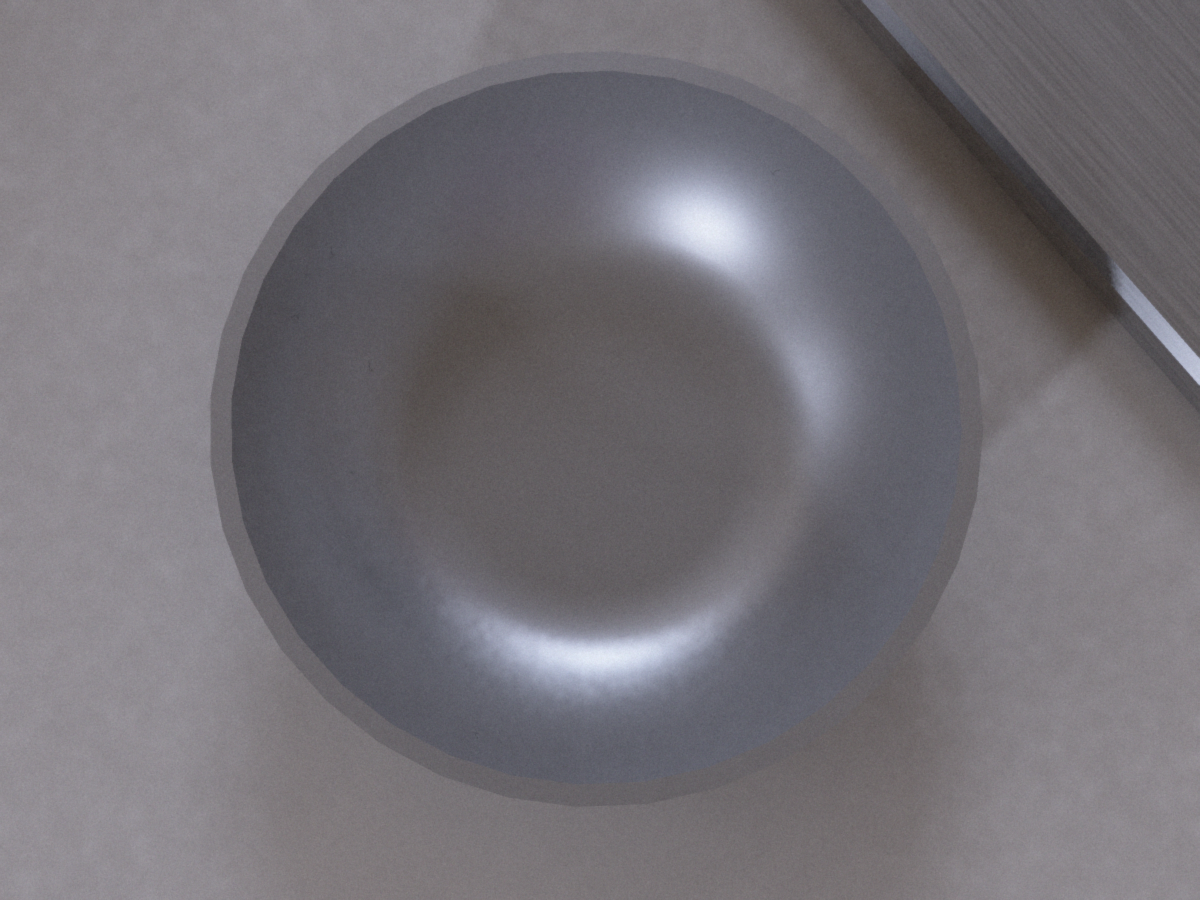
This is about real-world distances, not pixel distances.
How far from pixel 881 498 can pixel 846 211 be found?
0.042 metres

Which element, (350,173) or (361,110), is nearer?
(350,173)

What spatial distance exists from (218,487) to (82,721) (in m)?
0.050

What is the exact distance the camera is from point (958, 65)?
319mm

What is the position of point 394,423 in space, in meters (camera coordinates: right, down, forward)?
(-0.031, -0.004, 0.315)

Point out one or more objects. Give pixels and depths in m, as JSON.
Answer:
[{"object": "bowl", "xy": [596, 429], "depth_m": 0.316}]

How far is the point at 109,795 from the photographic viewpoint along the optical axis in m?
0.310

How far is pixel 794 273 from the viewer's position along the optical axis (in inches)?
12.31

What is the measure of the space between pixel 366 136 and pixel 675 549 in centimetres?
7.7

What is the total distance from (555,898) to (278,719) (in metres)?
0.049

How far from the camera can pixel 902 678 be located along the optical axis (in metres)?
0.313

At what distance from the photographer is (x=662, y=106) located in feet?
0.999

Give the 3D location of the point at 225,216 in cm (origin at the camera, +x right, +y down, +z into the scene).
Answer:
(-5.9, -3.7, 32.8)

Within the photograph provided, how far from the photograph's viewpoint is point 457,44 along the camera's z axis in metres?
0.333

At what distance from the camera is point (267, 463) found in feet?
0.973

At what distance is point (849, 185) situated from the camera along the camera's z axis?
0.298 metres

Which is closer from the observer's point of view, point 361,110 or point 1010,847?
point 1010,847
